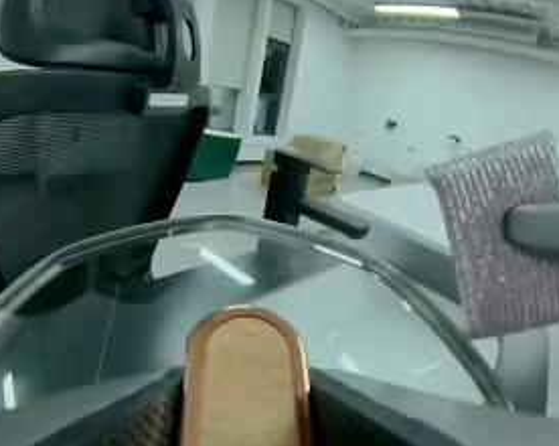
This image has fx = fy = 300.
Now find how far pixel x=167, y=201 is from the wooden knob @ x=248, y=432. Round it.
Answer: 23 in.
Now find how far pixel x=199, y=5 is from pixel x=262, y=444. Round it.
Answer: 158 in.
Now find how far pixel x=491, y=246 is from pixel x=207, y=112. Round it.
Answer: 21 in.
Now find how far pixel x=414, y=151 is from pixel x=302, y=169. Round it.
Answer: 185 in.
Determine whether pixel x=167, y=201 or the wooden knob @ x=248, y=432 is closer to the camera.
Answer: The wooden knob @ x=248, y=432.
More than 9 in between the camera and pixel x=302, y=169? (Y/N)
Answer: Y.
